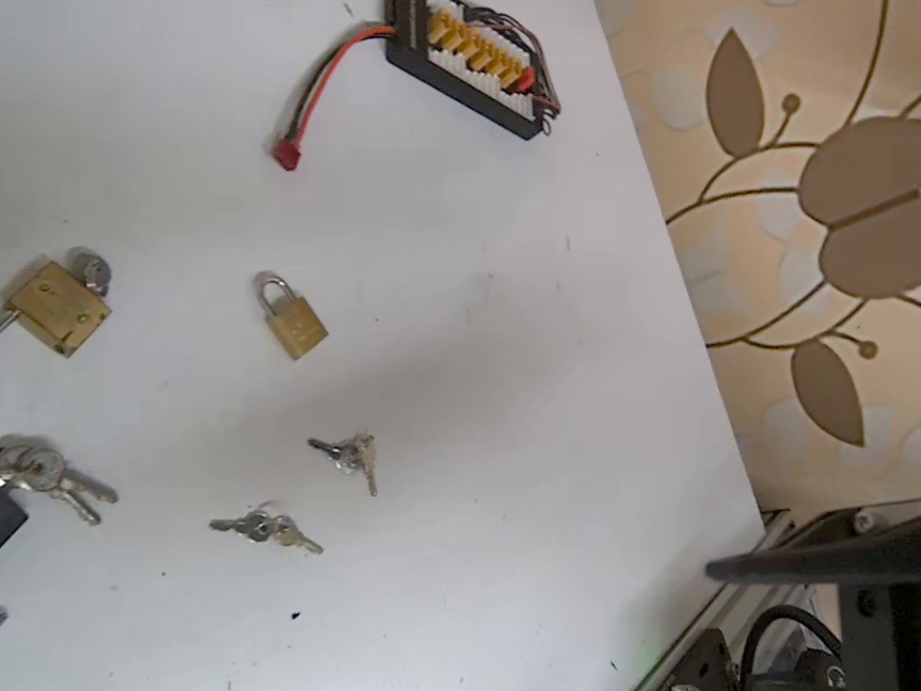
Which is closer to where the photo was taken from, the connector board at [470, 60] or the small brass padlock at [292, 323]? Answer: small brass padlock
